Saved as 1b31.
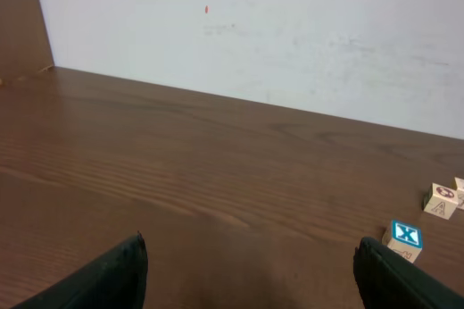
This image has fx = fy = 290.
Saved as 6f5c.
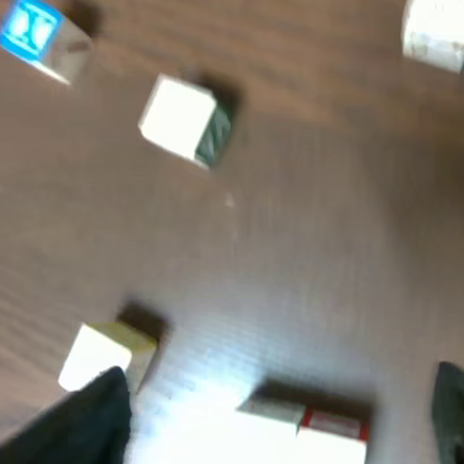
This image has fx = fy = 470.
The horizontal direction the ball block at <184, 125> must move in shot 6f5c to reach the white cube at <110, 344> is left.
